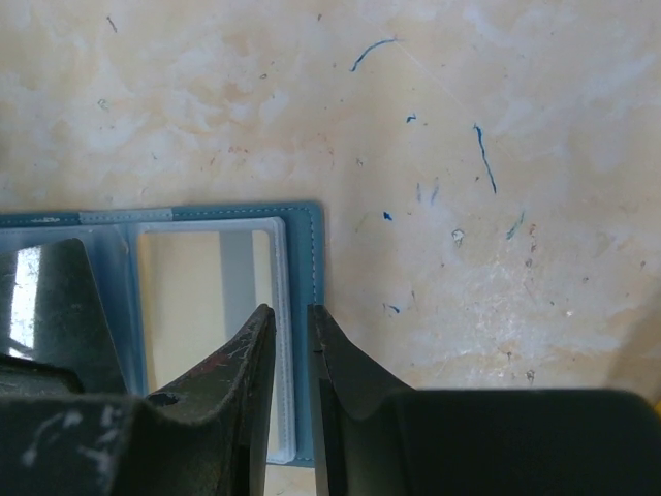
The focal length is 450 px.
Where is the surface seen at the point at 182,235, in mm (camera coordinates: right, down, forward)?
(-59, -5, 173)

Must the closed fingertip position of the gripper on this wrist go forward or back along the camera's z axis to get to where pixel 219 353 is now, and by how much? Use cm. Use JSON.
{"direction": "back", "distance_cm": 5.1}

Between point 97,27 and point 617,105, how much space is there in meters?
0.193

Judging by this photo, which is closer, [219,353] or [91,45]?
[219,353]

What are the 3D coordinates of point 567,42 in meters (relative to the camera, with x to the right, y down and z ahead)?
(0.078, -0.068, 0.151)

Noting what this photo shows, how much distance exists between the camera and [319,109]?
0.164 m

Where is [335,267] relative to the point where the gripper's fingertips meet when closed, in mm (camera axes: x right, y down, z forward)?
(14, -14, 21)

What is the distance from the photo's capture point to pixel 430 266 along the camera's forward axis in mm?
165

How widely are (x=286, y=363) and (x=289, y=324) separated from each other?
1.5 cm

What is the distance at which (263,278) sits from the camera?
0.171 meters

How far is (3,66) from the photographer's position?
0.180m

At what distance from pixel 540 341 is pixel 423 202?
0.064 meters

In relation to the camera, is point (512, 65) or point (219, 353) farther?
point (512, 65)

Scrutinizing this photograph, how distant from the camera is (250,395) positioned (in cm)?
7.8

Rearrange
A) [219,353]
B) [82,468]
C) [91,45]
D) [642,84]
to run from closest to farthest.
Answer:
[82,468]
[219,353]
[642,84]
[91,45]

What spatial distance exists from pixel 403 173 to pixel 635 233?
0.261ft

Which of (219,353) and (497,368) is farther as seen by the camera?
(497,368)

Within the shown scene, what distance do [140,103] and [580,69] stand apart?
16.0 centimetres

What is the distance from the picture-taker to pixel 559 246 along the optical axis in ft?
0.518

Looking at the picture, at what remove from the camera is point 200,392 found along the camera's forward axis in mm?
76

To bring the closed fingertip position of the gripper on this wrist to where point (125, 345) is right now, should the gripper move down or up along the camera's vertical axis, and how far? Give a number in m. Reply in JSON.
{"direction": "down", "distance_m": 0.019}

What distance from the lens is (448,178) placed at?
16.1 cm

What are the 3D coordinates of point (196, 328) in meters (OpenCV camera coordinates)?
(-0.054, 0.032, 0.176)

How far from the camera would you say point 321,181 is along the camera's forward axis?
0.547ft

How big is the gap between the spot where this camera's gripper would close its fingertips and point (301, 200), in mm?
44

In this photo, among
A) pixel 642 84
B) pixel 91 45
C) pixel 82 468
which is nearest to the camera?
pixel 82 468
